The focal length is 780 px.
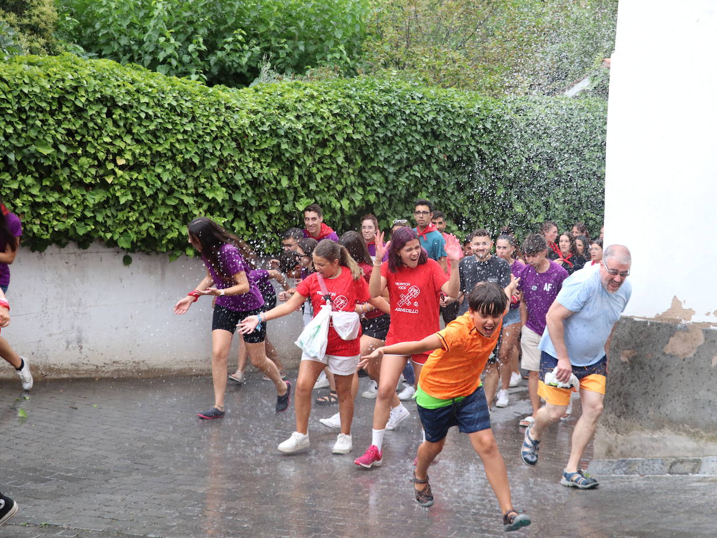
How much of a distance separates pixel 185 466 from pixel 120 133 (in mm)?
4268

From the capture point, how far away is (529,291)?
7742 millimetres

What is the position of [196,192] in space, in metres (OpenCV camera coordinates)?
(-1.95, -0.92, 9.47)

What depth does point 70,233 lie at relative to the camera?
8711 mm

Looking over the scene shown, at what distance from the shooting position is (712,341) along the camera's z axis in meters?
6.08

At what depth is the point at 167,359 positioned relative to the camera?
9672 mm

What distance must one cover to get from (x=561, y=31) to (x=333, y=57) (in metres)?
8.92

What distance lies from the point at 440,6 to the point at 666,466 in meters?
13.2

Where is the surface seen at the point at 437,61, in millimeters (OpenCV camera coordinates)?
(1586, -4151, 15605)

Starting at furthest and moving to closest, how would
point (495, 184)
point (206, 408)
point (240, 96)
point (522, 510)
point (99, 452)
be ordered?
point (495, 184), point (240, 96), point (206, 408), point (99, 452), point (522, 510)

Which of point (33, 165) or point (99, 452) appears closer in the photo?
point (99, 452)

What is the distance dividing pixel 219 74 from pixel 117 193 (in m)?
5.66

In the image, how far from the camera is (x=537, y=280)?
25.1 feet

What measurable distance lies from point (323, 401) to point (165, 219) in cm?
287

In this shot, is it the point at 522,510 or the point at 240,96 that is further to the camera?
the point at 240,96

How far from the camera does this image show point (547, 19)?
2021 centimetres

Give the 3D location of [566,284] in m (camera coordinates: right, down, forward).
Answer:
(1.56, 0.12, 5.84)

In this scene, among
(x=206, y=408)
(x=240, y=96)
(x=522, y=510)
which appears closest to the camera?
(x=522, y=510)

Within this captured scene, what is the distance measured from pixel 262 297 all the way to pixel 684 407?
408cm

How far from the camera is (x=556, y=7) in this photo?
21104 mm

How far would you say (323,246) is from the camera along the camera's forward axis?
6.49 meters

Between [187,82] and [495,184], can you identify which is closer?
[187,82]

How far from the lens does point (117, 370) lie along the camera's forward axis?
30.7ft
